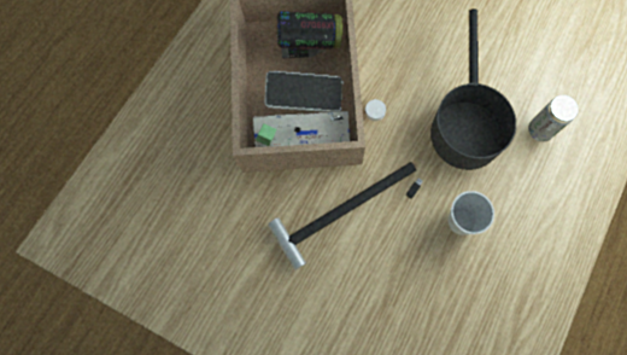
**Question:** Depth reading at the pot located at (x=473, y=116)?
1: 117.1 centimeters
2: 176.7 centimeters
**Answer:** 1

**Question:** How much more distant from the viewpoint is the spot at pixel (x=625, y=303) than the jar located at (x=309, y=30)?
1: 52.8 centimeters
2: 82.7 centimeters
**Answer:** 1

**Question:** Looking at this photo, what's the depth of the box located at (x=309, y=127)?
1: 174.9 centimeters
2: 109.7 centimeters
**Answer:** 2

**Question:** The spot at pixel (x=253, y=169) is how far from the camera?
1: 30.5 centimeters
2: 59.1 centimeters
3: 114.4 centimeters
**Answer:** 3

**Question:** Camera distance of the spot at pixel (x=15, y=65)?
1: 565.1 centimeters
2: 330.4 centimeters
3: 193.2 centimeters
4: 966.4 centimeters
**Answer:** 3

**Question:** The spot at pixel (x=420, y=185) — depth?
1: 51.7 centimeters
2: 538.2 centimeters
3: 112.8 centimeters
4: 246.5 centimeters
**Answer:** 3

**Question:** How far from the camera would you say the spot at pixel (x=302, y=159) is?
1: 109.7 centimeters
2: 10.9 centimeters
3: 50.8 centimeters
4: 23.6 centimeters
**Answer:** 1

